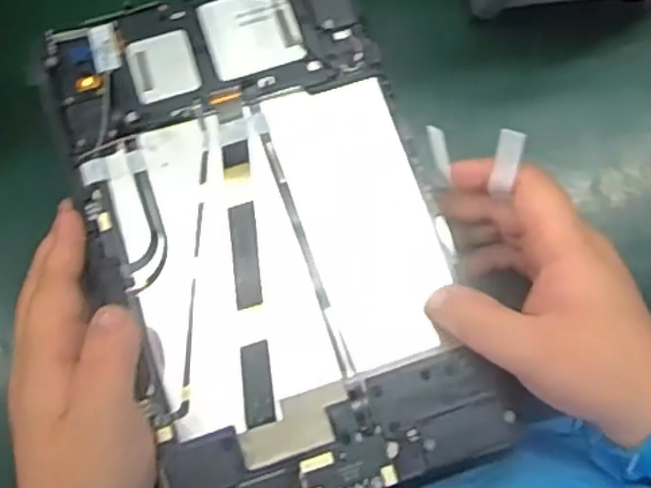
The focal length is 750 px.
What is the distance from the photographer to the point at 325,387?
317mm

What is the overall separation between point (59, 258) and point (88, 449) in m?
0.081

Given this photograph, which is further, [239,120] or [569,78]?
[569,78]

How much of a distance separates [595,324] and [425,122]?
139 mm

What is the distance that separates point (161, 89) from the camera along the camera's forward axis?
34.3cm

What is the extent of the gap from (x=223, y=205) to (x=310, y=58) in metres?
0.081

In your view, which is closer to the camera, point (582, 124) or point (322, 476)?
point (322, 476)

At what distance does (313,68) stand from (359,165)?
9.0 centimetres

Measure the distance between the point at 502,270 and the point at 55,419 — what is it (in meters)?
0.209

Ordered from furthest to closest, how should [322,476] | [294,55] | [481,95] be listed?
1. [481,95]
2. [294,55]
3. [322,476]

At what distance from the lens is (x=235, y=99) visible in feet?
1.117

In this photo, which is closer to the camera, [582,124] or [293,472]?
[293,472]

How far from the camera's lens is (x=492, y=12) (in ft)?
1.261

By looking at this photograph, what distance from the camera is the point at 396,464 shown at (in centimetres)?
31.0

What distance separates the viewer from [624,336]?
11.74 inches

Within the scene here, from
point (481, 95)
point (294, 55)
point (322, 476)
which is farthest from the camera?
point (481, 95)

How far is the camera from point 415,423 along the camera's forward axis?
312mm

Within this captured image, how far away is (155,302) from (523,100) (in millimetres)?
217

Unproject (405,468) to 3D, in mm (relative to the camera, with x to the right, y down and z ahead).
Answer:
(32, 91, 310)

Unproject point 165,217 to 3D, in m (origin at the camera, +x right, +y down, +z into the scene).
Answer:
(-0.070, -0.012, 0.329)

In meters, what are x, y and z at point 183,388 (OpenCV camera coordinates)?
(-0.059, 0.060, 0.315)

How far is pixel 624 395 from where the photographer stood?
0.974ft

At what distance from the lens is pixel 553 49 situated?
0.398 m
